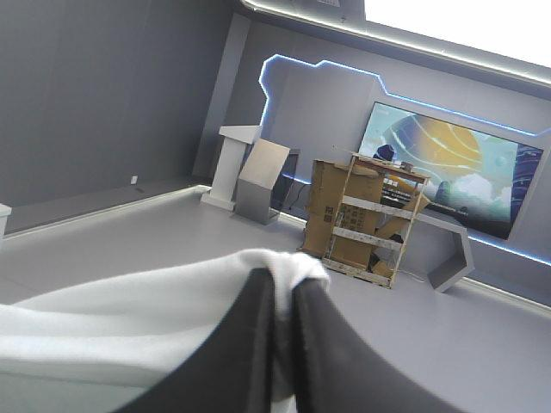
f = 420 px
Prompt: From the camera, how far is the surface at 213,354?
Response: About 7.7 cm

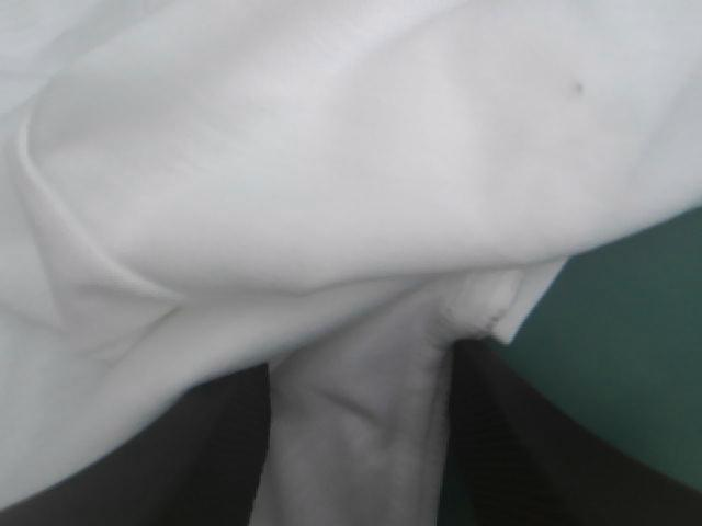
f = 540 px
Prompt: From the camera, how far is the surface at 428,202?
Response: About 10.7 cm

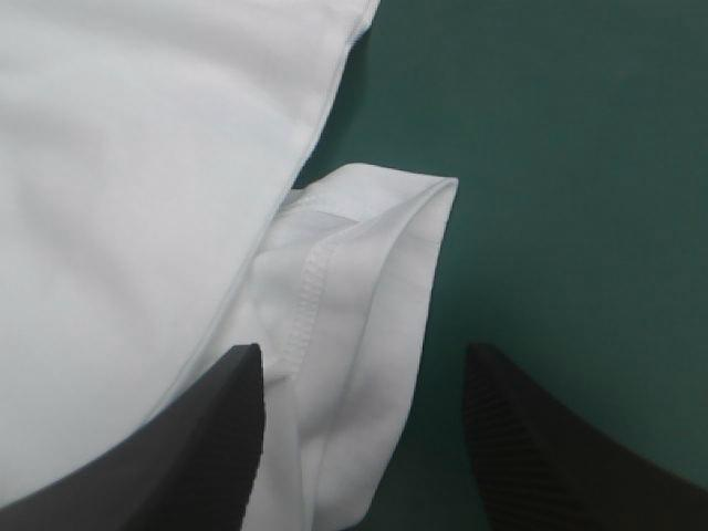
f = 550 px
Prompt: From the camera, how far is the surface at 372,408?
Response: About 16.4 cm

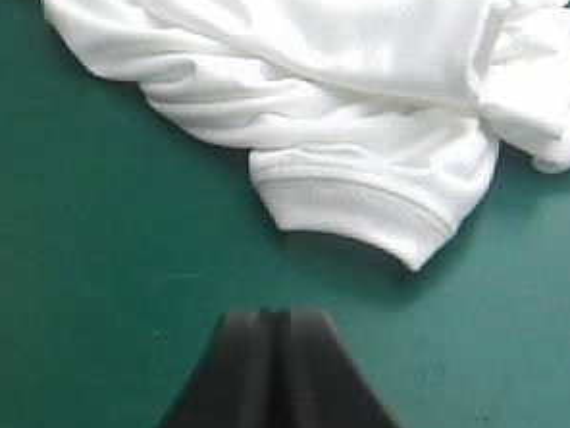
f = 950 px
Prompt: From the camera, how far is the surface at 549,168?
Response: About 39.5 cm

